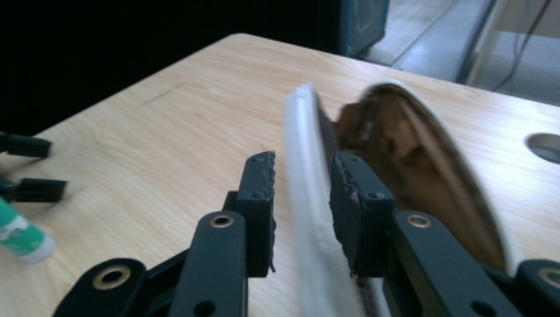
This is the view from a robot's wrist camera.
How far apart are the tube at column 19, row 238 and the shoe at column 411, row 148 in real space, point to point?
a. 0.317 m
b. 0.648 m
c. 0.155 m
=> a.
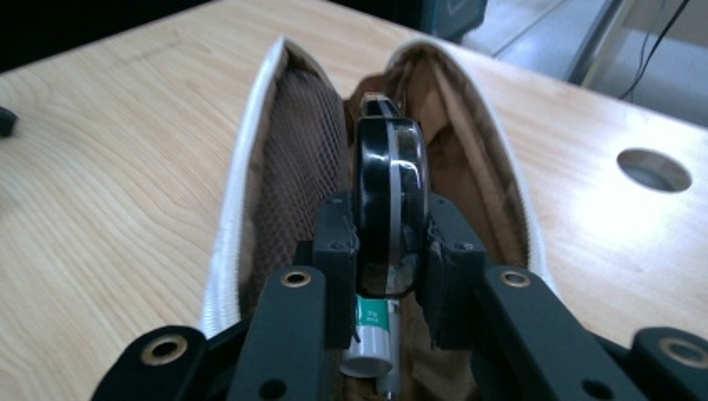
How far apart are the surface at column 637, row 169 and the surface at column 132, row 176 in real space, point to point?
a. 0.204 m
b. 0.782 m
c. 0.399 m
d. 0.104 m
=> c.
